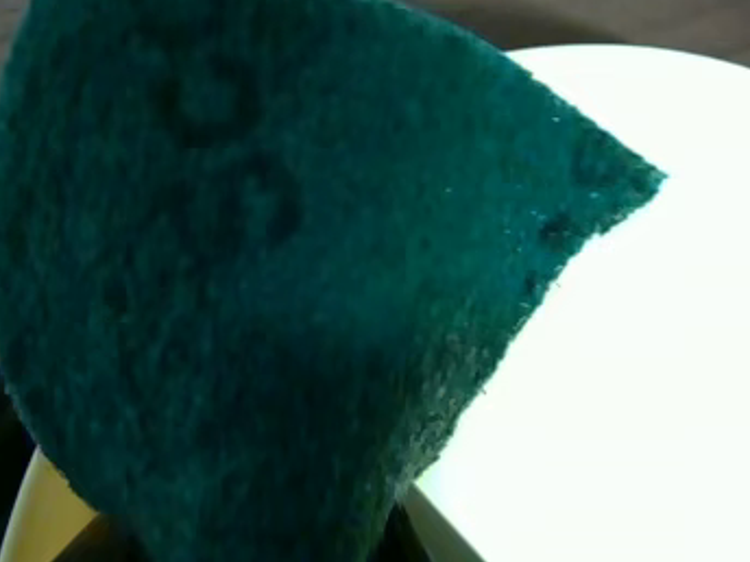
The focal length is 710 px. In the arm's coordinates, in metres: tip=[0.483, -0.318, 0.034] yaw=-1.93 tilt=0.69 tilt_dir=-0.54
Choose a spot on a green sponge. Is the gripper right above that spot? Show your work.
Green sponge: pixel (297, 194)
Spot straight below the gripper: (264, 513)
Error right in the picture ≈ -0.003 m
Error up in the picture ≈ 0.031 m
Picture right, in the arm's axes = (cos(yaw), sin(yaw)) = (cos(-1.93), sin(-1.93)) = (-0.352, -0.936)
Picture up, in the arm's axes = (-sin(yaw), cos(yaw)) = (0.936, -0.352)
Move = error right × picture right + error up × picture up = -0.003 × (-0.352, -0.936) + 0.031 × (0.936, -0.352) = (0.030, -0.008) m
Goal = tip + move = (0.483, -0.318) + (0.030, -0.008) = (0.513, -0.326) m
Distance to move = √(0.030² + (-0.008)²) = 0.031 m
Lined up (within 0.02 m)? 0.031 ≥ 0.02, so no
